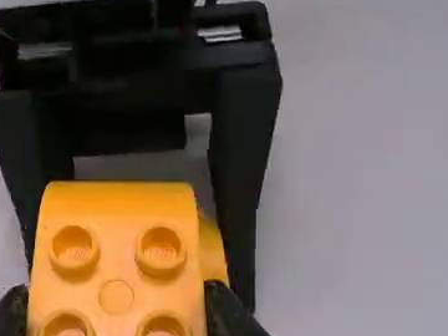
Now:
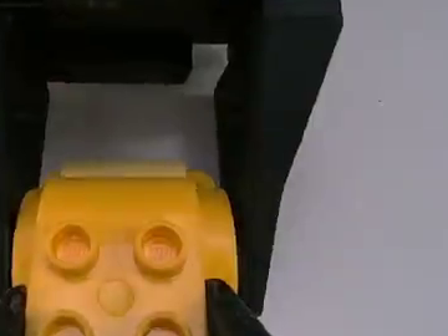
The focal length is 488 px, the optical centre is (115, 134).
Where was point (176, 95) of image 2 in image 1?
[178, 158]
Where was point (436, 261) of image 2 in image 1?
[403, 264]
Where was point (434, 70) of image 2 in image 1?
[389, 121]
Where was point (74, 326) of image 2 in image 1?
moved
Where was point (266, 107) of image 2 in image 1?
[241, 141]
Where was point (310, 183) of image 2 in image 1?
[296, 213]
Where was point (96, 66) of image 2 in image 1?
[118, 134]
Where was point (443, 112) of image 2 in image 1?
[399, 151]
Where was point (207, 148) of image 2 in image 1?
[211, 194]
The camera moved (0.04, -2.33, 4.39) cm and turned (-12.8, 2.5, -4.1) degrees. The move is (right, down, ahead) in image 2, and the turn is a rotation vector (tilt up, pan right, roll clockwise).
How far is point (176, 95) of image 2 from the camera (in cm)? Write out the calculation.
Match in image 1: (178, 158)
Lens distortion: small
Corrected for the turn = (178, 158) rotated by (12.8, -2.5, 4.1) degrees = (159, 52)
Disparity in y = 52 − 95 = -43 px
Pixels from centre = 52 − 134 = -82 px
Depth = (focal length × move down − pixels from centre × move ahead) / disparity = (488 × (-2.33) − (-82) × 4.39) / (-43) = (-1137.04 − (-359.98)) / (-43) = -777.06 / (-43) = 18.1 cm
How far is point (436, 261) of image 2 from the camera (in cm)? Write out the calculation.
Match in image 1: (403, 264)
Lens distortion: too large to triangulate
Depth by eye ≈ 13.9 cm
